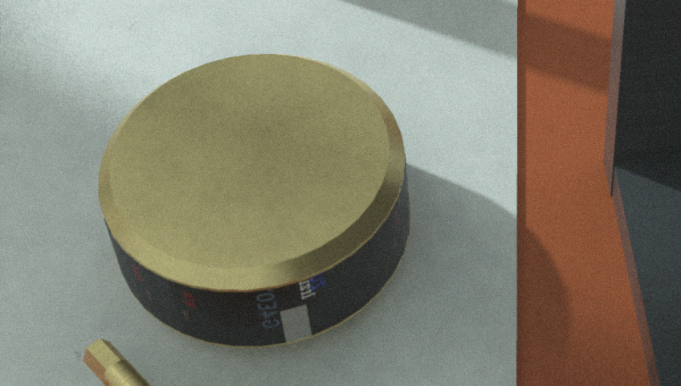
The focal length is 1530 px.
- Where along the depth axis is pixel (142, 223), counting from the camera (centimetres)? Leave out the unit.
= 40.7
- how far away is the can at (257, 199) from the camera in this shot
(Unit: centimetres) Leave out the unit.
= 40.9
- Judging from the image, how far is pixel (428, 360) from the can at (257, 199) (centimetres)? Leave out the unit.
= 6.3
- Report the depth value at pixel (136, 252). (Unit: centimetres) Leave out the unit.
= 40.5
- Please identify which of pixel (428, 360) and pixel (27, 47) is nearest the camera.
= pixel (428, 360)
- Estimate depth: pixel (226, 236). (Unit: centimetres) Leave out the unit.
= 40.2
